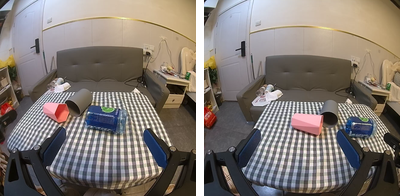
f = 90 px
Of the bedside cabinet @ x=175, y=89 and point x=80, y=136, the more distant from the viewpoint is the bedside cabinet @ x=175, y=89.
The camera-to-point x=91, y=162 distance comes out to 17.8 cm.
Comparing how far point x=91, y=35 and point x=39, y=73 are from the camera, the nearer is point x=91, y=35.
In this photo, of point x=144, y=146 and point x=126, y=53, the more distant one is point x=126, y=53.
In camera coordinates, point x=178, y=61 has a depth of 99.9 cm.
